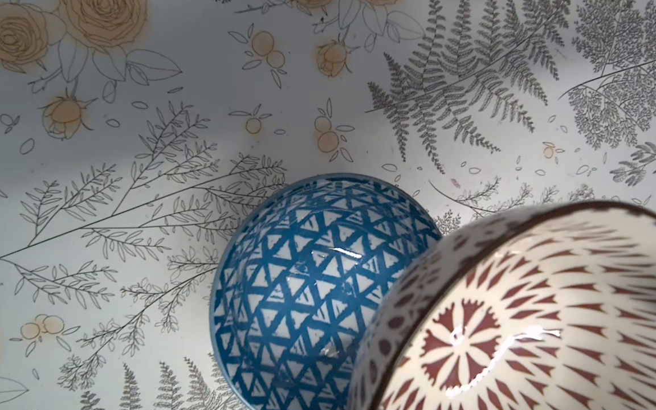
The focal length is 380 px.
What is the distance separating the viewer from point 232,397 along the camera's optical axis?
229mm

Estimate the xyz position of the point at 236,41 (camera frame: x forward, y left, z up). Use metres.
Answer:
(0.213, 0.049, 0.083)

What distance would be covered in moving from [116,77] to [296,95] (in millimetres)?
91

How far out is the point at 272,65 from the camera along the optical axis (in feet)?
0.716

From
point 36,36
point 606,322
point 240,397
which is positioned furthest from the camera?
point 36,36

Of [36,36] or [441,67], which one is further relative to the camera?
[441,67]

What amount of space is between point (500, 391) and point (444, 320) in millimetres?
37

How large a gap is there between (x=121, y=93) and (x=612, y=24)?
318 mm

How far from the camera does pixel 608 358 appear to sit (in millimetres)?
124

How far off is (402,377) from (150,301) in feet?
0.497

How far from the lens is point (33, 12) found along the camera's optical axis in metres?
0.195

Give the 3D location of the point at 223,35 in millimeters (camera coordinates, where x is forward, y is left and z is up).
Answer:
(212, 55, 85)

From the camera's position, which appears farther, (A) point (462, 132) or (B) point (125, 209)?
(A) point (462, 132)

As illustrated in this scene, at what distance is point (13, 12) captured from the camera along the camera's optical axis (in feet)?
0.633

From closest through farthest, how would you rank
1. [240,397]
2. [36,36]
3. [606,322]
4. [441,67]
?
[606,322], [240,397], [36,36], [441,67]

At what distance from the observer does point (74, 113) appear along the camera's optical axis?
201 millimetres

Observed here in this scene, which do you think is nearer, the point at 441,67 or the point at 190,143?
the point at 190,143

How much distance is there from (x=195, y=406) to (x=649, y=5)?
1.299ft

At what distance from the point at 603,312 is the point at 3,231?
263 mm

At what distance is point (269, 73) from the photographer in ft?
0.715

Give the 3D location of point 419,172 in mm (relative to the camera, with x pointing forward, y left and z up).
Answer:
(241, -59, 19)

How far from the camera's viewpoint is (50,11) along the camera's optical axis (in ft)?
0.642

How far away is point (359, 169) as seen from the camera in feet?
0.763
